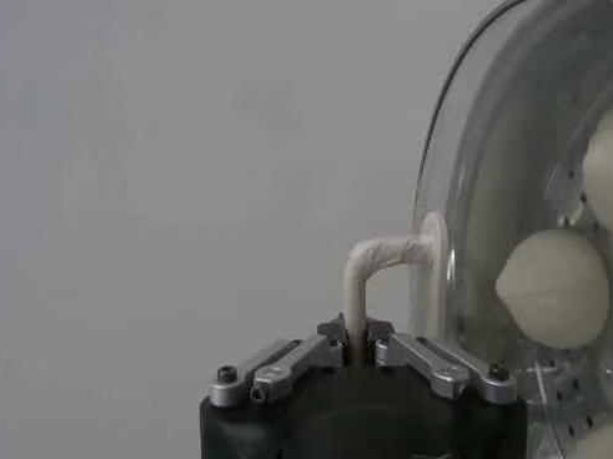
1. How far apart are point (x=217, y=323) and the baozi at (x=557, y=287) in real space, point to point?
14.9 in
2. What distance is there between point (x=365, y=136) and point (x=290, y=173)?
4.0 in
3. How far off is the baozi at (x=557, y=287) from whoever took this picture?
9.6 in
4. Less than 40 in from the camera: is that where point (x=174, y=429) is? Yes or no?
yes
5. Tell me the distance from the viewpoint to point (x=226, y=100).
19.4 in
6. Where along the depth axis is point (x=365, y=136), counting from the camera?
19.4 in
